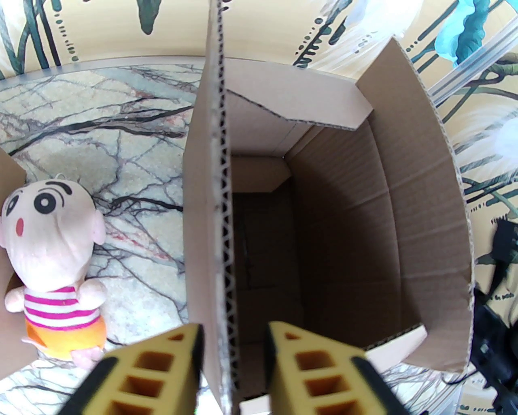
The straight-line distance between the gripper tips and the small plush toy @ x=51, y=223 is 6.6 in.
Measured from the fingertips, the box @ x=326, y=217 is 8.0 in away.
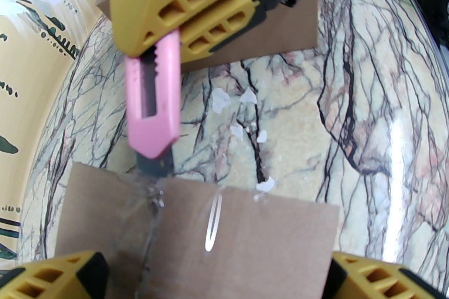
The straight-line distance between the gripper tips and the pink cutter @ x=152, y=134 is 2.2 in.
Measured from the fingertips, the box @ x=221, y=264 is 0.6 in away.
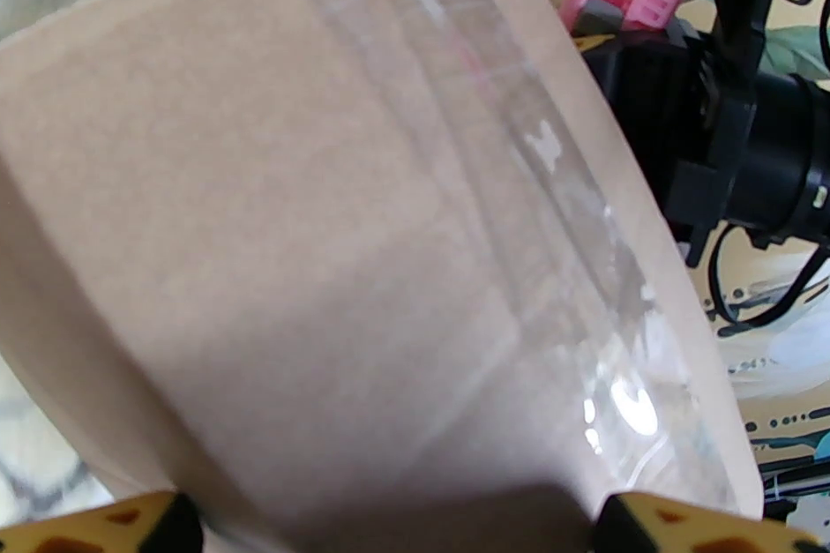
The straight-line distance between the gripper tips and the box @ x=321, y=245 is 1.8 in.
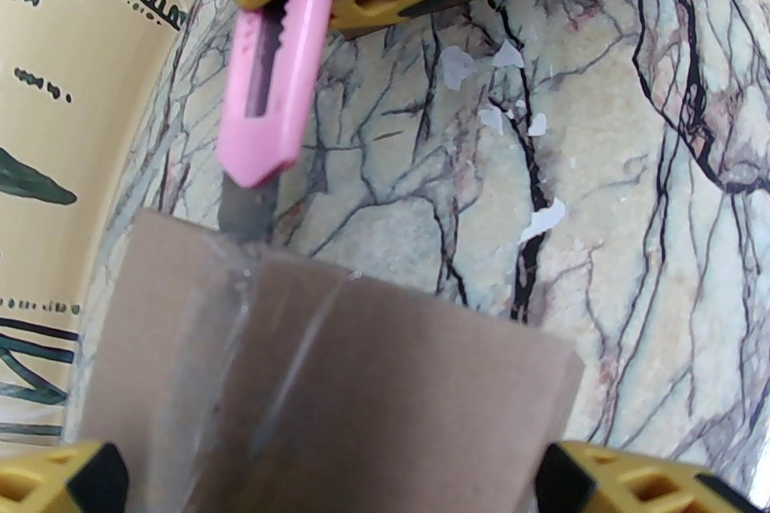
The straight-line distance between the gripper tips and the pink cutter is 3.6 in.
